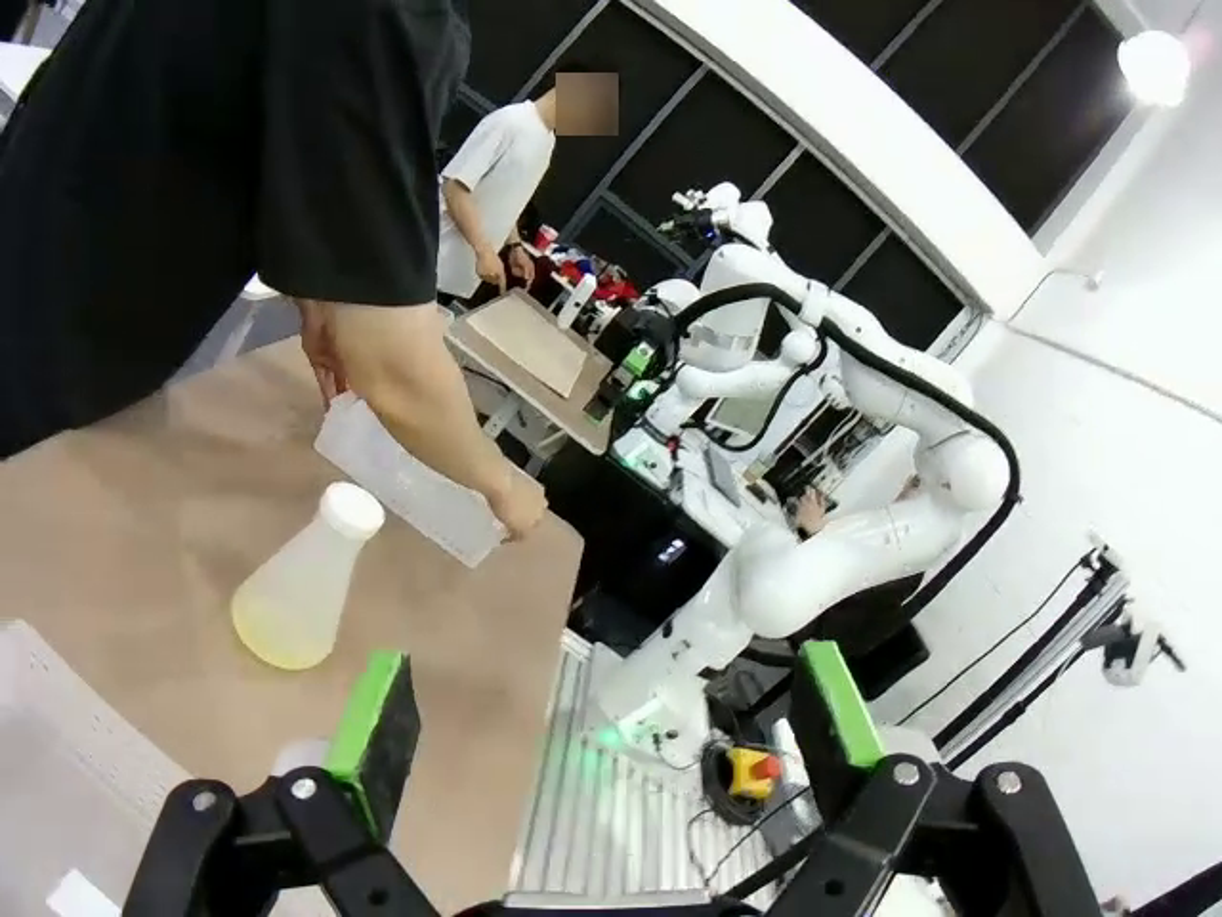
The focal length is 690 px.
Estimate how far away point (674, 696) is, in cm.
102.0
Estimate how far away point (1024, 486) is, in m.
3.344
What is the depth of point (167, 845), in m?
0.078
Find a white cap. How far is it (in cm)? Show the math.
Position in the image: (350, 507)
Edge pixels: (325, 493), (378, 528)
Apparent size = √((378 − 325)² + (528 − 493)²) = 64 px
True size ≈ 5.1 cm
Distance from the camera = focal length × true size / apparent size = 690 × 5.1 / 64 = 55.0 cm
